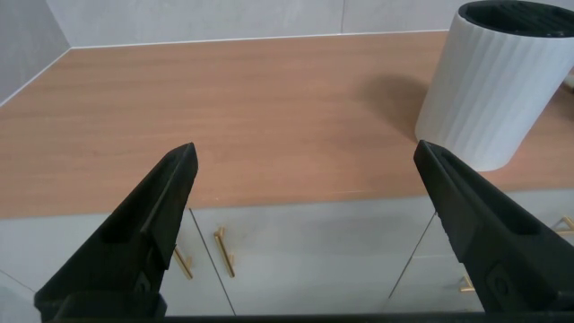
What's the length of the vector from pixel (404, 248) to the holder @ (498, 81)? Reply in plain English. The holder @ (498, 81) lies at a distance from pixel (404, 248) of about 13.2 inches.
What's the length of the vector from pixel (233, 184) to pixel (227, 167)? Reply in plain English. Pixel (227, 167) lies at a distance from pixel (233, 184) of about 1.5 inches.
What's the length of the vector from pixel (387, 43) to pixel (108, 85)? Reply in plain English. Pixel (108, 85) lies at a distance from pixel (387, 43) of about 27.9 inches.
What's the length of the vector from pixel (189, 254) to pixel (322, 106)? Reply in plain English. Pixel (322, 106) lies at a distance from pixel (189, 254) of about 14.4 inches.
